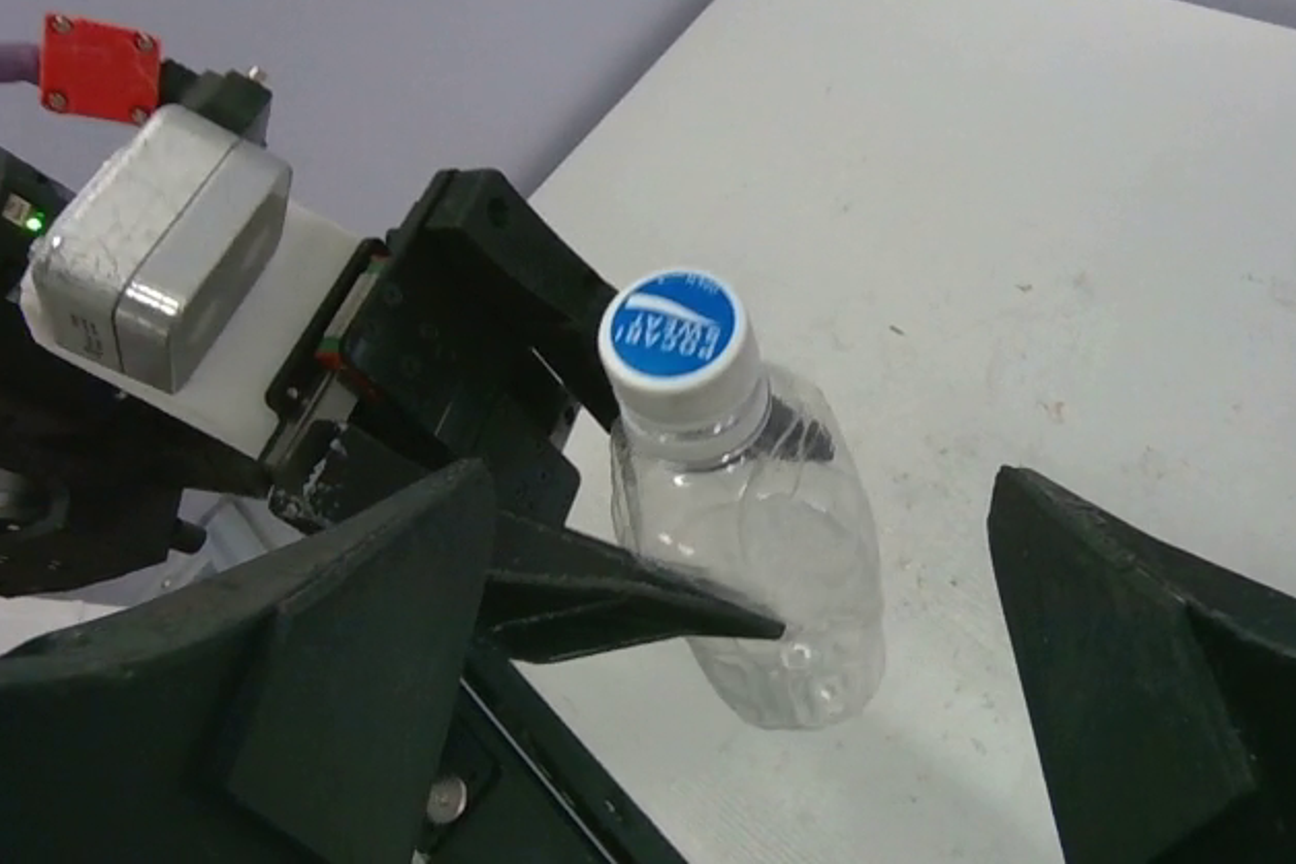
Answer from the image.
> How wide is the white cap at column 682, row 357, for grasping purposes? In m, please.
0.028 m
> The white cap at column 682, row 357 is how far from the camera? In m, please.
0.169 m
